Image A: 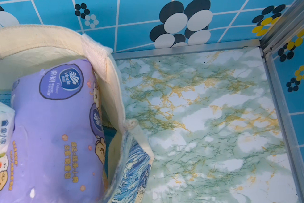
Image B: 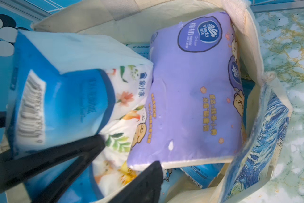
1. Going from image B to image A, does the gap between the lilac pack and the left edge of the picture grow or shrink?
shrink
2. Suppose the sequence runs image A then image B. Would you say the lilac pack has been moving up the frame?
yes
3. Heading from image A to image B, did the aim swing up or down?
down
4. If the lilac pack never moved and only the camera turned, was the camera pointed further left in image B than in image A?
yes
